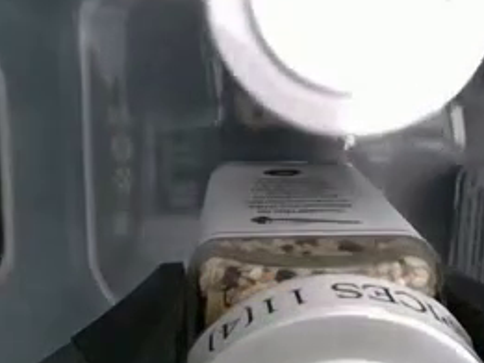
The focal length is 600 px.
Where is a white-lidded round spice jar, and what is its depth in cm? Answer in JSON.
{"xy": [299, 221], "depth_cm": 10.8}
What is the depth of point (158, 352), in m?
0.080
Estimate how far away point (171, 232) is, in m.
0.208
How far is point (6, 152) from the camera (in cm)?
15.4
